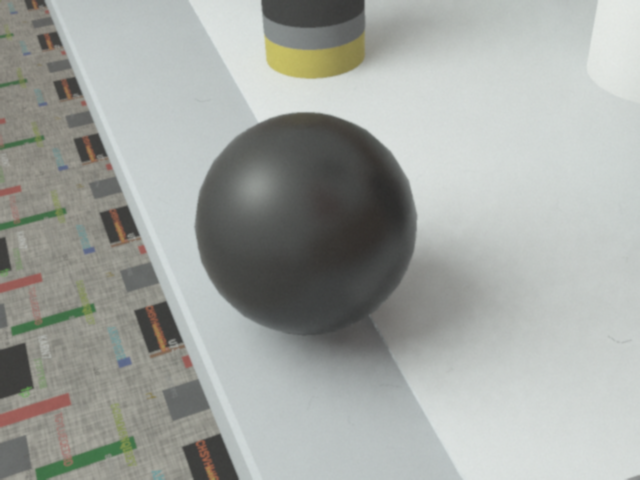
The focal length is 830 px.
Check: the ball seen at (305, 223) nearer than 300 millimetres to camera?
yep
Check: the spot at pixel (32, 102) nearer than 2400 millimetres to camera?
yep
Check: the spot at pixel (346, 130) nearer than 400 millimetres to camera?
yep
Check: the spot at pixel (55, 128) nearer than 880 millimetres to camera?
nope
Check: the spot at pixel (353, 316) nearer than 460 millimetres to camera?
yep
